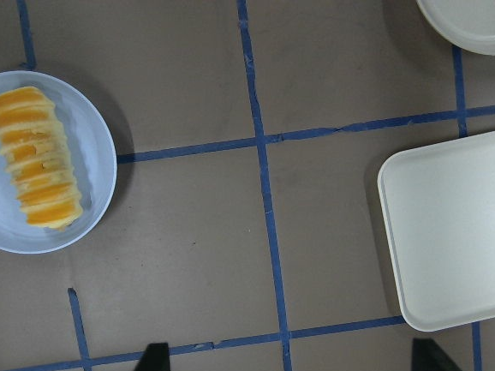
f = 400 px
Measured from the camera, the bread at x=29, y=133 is 41 cm away.
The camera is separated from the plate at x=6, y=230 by 46 cm.
